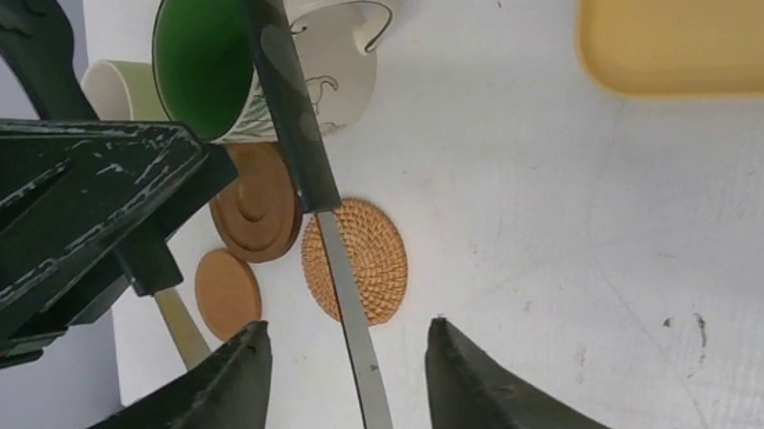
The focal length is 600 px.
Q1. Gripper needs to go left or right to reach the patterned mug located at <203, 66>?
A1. Left

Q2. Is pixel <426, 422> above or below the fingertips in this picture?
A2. Below

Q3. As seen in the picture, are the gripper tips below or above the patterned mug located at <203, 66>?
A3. Below

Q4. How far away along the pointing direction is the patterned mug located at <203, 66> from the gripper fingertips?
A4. Approximately 266 mm

